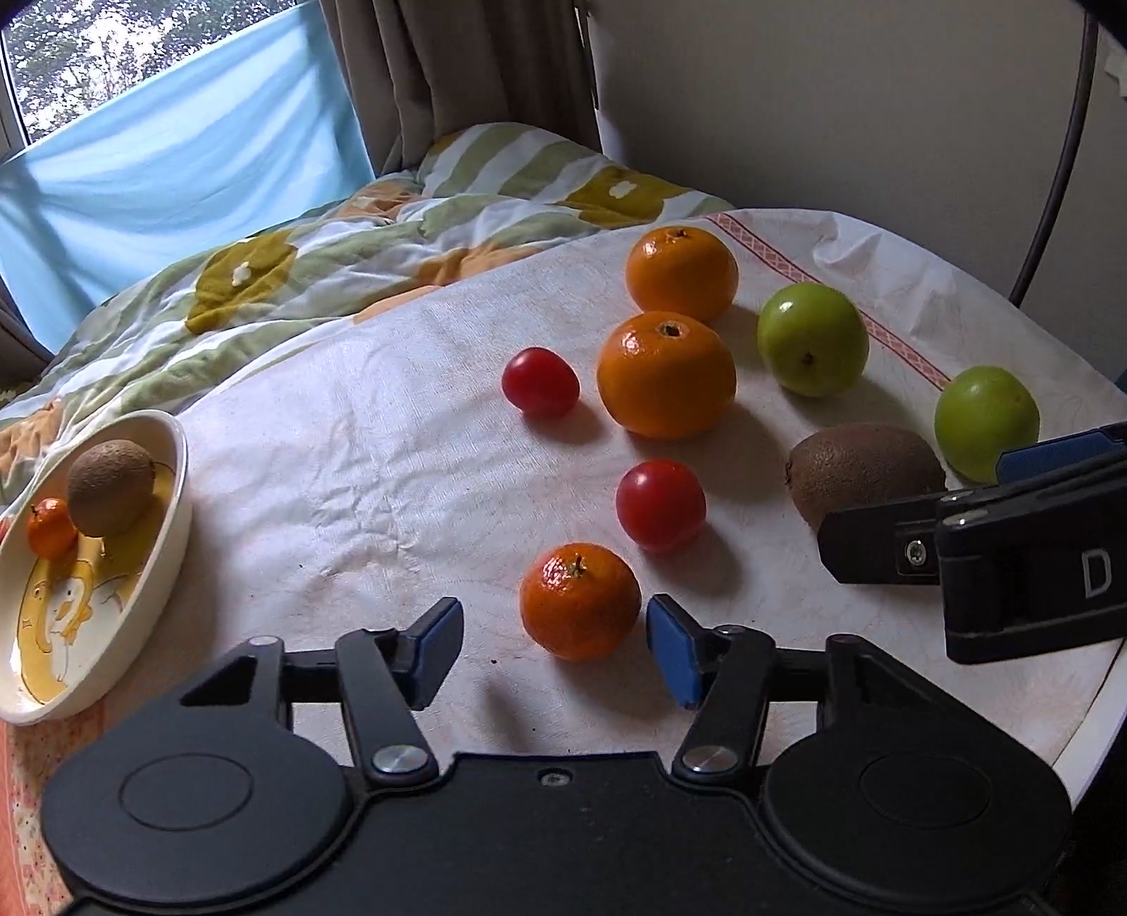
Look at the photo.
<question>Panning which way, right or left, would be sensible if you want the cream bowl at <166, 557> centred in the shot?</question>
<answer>left</answer>
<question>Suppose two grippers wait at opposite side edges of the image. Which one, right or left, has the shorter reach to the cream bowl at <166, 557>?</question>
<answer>left</answer>
